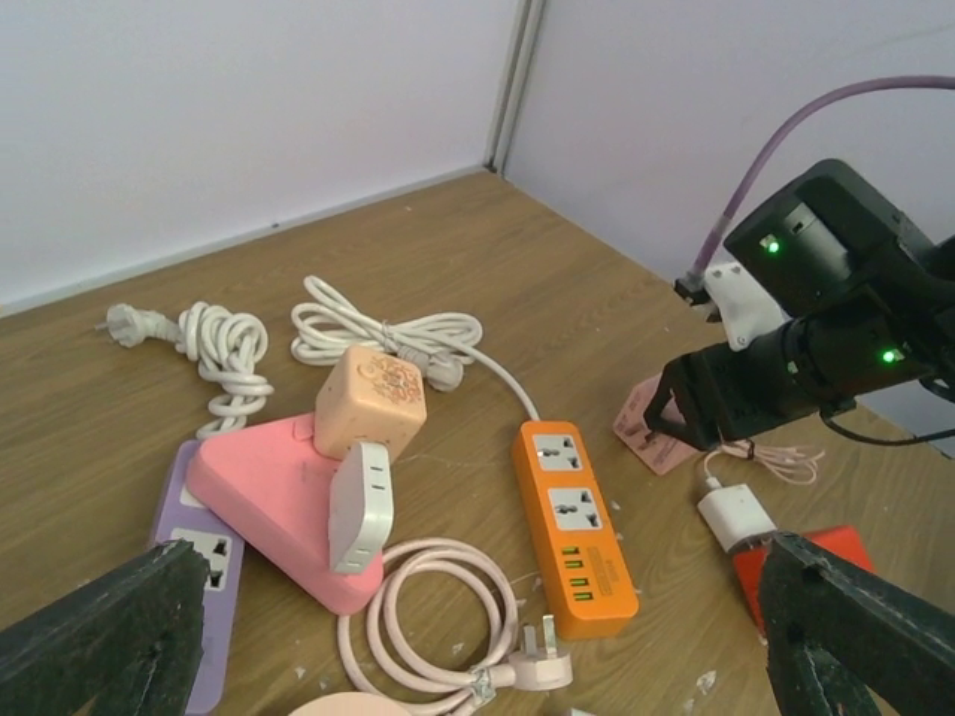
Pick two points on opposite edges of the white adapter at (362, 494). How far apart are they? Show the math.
Actual span ≈ 7.1 cm
Edges: (357, 572), (366, 442)
Span in the image = sqrt((366 - 357)^2 + (572 - 442)^2) = 130 px
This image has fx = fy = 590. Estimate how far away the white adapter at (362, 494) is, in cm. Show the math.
Distance from the camera = focal length * actual span / span in the image = 590 * 7.1 / 130 = 32.2 cm
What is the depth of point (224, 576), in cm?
33.0
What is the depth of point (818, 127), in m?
0.603
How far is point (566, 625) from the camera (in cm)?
36.6
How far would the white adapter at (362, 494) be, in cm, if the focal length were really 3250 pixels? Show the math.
Distance from the camera = focal length * actual span / span in the image = 3250 * 7.1 / 130 = 177.5 cm
